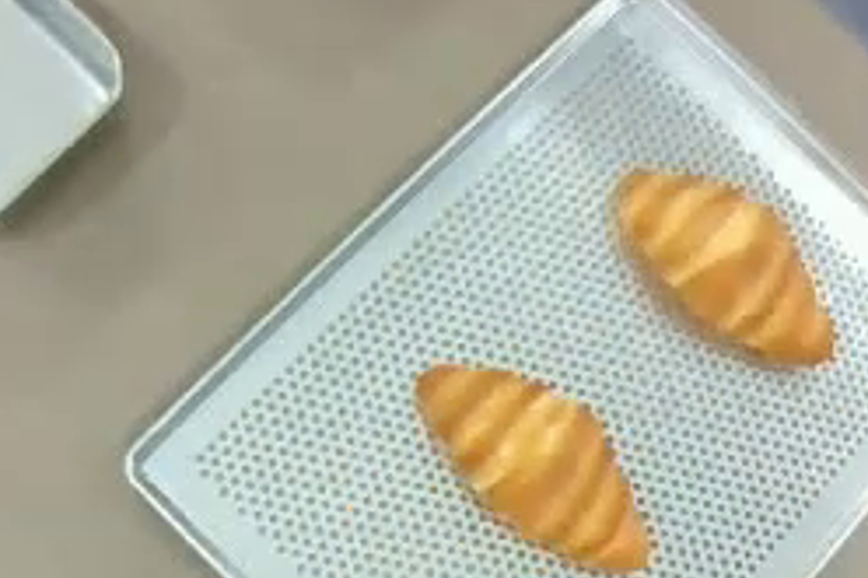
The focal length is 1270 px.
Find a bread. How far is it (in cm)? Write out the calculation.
Location: (530, 450)
Opposite edges: (462, 364), (626, 569)
Size in the image = sqrt((626 - 462)**2 + (569 - 364)**2) = 263 px
True size ~ 13.3 cm
Depth = focal length * true size / size in the image = 1270 * 13.3 / 263 = 64.2 cm
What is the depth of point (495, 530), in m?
0.654
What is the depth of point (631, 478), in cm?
66.5
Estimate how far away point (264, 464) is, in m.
0.648
